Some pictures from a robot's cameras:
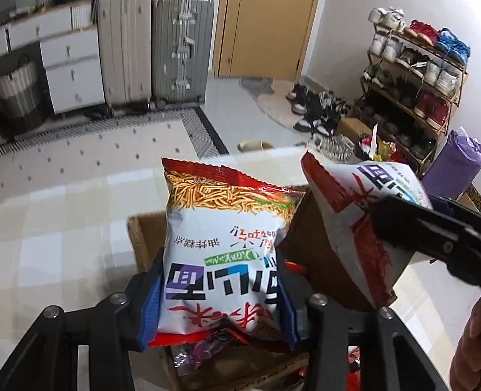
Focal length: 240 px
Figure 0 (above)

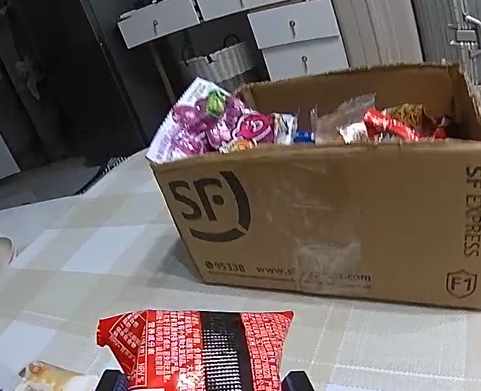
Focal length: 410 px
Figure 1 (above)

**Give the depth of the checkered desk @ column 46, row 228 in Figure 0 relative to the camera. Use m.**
0.30 m

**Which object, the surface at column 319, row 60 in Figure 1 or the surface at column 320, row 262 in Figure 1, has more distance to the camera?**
the surface at column 319, row 60 in Figure 1

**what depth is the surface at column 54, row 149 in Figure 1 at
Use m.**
2.88 m

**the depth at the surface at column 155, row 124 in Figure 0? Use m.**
1.41 m

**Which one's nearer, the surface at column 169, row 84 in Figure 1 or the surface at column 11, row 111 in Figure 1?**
the surface at column 169, row 84 in Figure 1

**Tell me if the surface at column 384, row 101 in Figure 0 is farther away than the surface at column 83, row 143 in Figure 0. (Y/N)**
Y

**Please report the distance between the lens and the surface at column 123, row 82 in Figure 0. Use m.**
1.25 m

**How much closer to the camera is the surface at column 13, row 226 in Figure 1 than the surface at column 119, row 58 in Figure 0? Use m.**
0.22 m

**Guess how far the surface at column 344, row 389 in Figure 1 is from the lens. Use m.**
0.21 m

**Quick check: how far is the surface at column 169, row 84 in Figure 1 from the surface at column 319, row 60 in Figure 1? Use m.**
0.89 m

